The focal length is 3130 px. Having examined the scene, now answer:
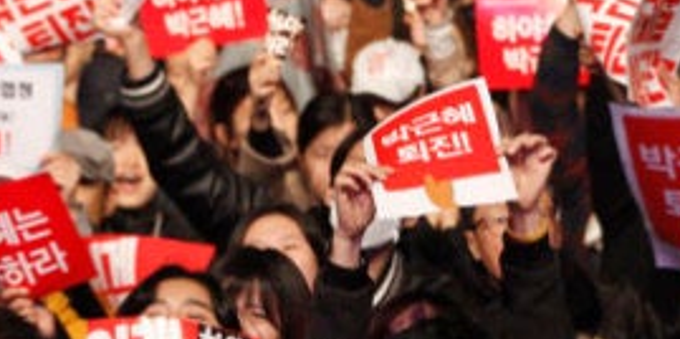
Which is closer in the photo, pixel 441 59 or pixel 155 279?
pixel 155 279

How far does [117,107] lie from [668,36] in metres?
2.30

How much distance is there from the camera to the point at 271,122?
9.69m

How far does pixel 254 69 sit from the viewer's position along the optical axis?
9.66 meters

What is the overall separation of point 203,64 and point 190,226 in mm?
1633

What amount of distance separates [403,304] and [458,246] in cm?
135

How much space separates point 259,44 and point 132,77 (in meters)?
2.80

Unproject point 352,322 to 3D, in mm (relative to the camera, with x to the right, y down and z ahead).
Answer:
(28, 340, 6955)

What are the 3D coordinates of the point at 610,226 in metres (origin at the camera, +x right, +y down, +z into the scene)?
(0.78, 0.16, 8.99)

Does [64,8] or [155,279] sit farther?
[64,8]

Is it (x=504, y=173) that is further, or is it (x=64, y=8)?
(x=64, y=8)

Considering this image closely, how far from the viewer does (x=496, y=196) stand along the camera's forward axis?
7746 millimetres

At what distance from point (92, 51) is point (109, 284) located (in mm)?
3222

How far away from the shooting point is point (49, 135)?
986 centimetres

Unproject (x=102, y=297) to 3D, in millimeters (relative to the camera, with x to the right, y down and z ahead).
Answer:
(-670, 360, 8826)

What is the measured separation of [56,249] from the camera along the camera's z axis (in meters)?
8.40

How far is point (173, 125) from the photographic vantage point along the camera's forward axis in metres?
8.71

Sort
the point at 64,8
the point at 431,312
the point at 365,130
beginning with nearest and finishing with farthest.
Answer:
the point at 431,312
the point at 365,130
the point at 64,8

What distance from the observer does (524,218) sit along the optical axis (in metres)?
7.07

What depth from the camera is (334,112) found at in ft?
30.0

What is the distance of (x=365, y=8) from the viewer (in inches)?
434

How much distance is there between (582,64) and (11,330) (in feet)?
10.8

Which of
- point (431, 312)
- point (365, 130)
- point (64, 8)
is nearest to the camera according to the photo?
point (431, 312)
